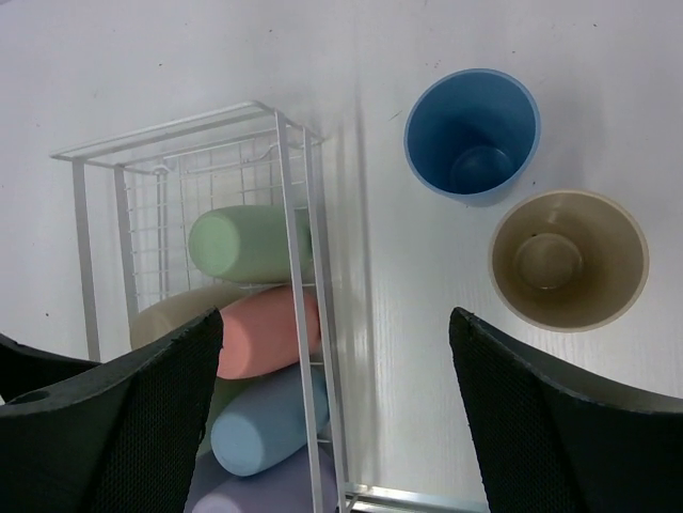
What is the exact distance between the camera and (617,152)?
35.2 centimetres

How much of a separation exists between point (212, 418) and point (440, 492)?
8.90 inches

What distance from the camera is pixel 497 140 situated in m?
0.371

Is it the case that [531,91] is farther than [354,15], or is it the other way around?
[354,15]

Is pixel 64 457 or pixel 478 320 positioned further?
pixel 478 320

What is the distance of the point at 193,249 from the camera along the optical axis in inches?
13.36

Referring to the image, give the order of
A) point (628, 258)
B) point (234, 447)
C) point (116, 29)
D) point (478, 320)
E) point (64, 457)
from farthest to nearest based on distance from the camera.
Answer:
point (116, 29)
point (234, 447)
point (628, 258)
point (478, 320)
point (64, 457)

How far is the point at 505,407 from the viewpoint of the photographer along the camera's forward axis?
99mm

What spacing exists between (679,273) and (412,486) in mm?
302

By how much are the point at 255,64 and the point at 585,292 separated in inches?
16.85

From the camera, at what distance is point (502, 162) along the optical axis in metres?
0.386

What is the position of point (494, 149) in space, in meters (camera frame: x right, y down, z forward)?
(0.145, -0.101, 0.388)

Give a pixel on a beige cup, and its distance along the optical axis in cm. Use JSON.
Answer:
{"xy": [569, 259], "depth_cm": 36.1}

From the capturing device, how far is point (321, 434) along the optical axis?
0.423 metres

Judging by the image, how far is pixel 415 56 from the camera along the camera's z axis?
0.423m

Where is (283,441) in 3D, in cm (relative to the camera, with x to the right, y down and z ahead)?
(-4.6, 15.1, 34.1)

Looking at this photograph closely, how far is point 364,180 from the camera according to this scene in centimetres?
43.8

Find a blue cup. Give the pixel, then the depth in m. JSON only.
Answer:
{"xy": [472, 130], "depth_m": 0.362}

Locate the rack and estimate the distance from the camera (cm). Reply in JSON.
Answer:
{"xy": [319, 267], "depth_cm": 41.1}

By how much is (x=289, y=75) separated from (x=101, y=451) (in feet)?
1.554
